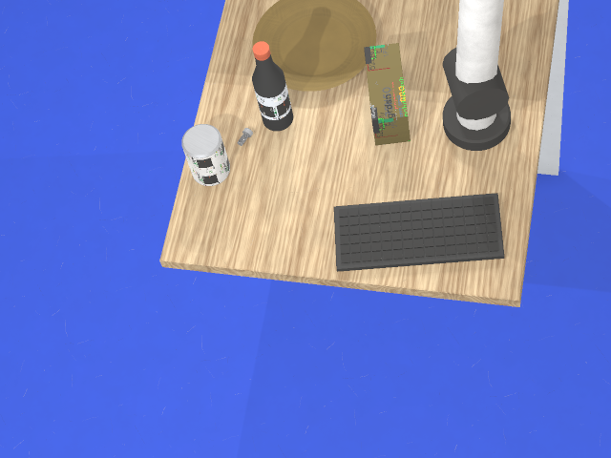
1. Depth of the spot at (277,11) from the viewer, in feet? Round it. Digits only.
10
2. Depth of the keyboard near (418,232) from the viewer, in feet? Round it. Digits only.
9
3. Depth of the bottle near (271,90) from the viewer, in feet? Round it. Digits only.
9
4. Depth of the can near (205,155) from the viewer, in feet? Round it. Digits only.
9
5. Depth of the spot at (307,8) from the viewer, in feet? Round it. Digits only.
10
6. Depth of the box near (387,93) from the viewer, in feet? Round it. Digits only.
9
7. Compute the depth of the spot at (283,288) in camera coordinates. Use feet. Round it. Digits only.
12
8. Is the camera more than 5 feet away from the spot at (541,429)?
yes
